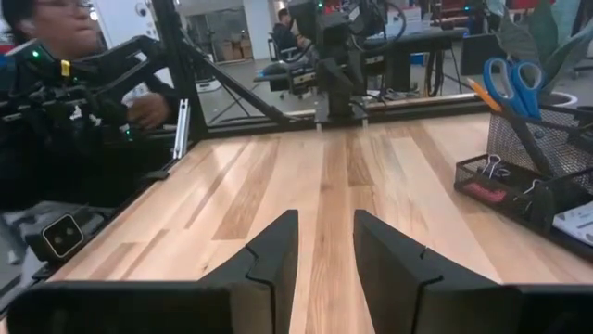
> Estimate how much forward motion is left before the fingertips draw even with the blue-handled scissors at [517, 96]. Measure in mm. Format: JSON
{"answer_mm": 285}
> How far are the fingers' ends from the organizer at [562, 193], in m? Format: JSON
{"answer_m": 0.321}
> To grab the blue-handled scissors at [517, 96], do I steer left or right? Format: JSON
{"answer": "right"}
